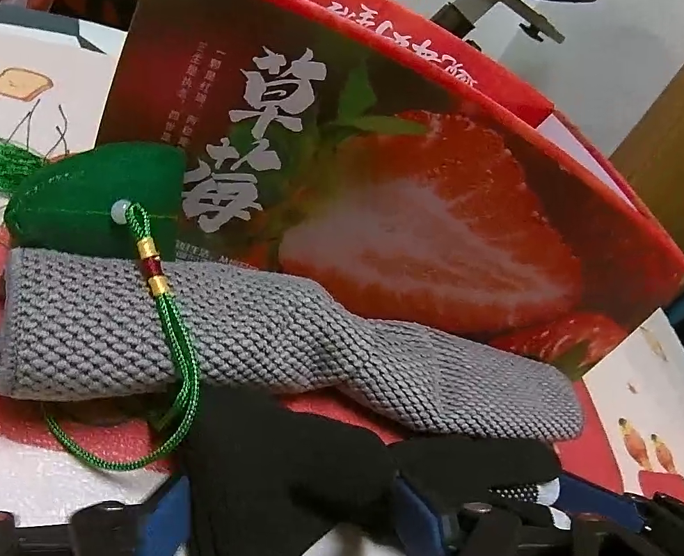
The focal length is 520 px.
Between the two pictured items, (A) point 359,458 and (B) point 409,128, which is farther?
(B) point 409,128

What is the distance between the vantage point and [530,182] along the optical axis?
214 millimetres

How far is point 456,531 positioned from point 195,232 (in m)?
0.169

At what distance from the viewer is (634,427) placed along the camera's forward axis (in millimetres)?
359

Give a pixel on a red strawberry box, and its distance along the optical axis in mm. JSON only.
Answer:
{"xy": [373, 170], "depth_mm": 209}

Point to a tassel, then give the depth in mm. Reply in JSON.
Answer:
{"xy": [94, 191], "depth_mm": 156}

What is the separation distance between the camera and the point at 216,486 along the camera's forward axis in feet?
0.470

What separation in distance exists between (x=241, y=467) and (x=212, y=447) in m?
0.011

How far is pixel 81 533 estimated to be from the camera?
78mm

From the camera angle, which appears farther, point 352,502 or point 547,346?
point 547,346

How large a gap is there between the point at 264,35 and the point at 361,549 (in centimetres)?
18.9

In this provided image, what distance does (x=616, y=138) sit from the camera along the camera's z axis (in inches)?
29.66

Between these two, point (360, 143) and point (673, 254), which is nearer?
point (360, 143)

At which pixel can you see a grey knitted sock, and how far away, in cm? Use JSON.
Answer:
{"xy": [234, 337], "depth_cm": 16.4}

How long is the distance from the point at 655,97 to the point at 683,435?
0.547m

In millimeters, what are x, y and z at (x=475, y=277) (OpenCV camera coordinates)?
(65, -2, 248)

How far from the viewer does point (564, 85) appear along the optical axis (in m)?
0.919

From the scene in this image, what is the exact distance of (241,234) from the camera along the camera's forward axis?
0.226 metres

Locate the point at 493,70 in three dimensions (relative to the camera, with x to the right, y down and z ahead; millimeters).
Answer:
(128, -176, 400)

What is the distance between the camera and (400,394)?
212mm
